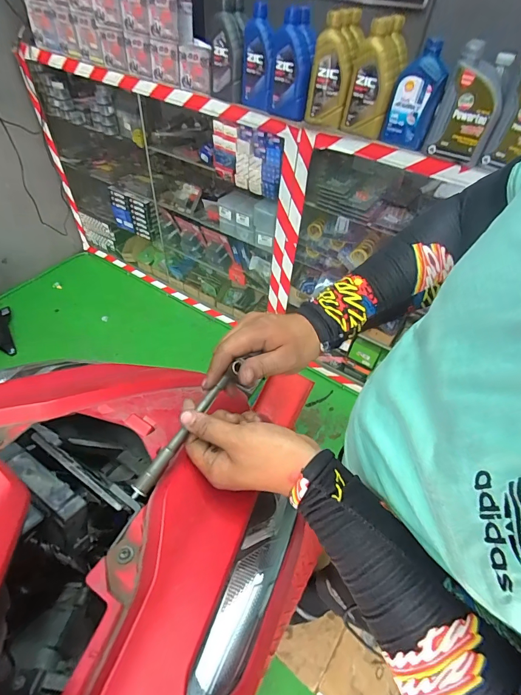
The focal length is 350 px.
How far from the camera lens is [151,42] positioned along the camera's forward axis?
4.032 feet

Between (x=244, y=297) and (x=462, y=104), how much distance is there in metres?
1.194

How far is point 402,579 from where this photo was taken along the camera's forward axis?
0.868 feet

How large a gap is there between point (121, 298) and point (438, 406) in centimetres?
206.7

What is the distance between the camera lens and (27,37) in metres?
1.543

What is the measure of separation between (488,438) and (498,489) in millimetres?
28

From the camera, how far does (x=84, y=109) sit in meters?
1.625

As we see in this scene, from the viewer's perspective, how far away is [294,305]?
159.6 cm

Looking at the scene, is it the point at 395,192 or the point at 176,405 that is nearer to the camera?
the point at 176,405

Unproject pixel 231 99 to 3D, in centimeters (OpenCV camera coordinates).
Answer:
(-9.7, -81.9, 116.1)

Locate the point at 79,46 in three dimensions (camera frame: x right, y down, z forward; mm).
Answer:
(-730, -1211, 1416)

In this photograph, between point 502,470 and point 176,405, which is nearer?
point 502,470

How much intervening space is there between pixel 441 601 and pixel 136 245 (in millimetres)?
2170

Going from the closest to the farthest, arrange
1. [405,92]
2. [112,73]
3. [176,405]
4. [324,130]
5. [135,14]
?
1. [176,405]
2. [405,92]
3. [324,130]
4. [135,14]
5. [112,73]

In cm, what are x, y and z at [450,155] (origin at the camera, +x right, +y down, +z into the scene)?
(50.1, -50.6, 92.6)

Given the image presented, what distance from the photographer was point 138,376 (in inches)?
18.23

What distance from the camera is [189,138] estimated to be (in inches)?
58.42

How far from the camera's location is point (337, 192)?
3.898 ft

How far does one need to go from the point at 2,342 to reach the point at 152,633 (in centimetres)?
200.7

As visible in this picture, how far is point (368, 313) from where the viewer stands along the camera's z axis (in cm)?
41.2

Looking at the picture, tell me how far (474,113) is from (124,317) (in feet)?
5.717

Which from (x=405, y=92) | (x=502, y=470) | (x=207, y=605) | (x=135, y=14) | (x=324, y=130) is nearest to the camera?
(x=502, y=470)

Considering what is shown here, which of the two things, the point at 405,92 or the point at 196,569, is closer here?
the point at 196,569
